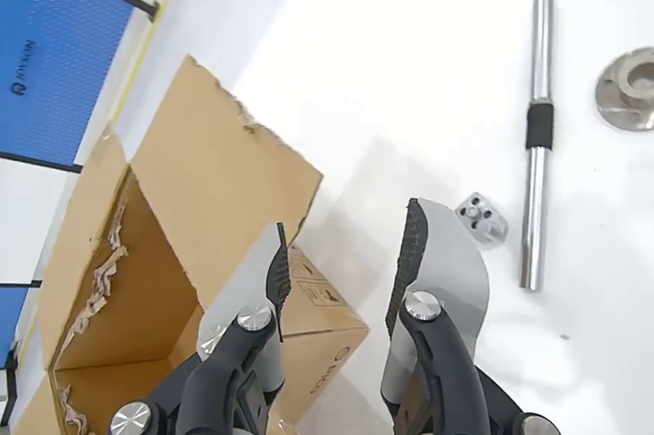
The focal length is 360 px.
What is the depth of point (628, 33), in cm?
23.5
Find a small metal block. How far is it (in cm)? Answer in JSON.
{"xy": [481, 220], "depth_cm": 28.6}
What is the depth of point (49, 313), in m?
0.456
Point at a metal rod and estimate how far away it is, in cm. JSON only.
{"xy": [537, 83], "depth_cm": 26.1}
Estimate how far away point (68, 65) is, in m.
2.423
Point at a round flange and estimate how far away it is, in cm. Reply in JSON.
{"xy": [646, 90], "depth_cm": 21.0}
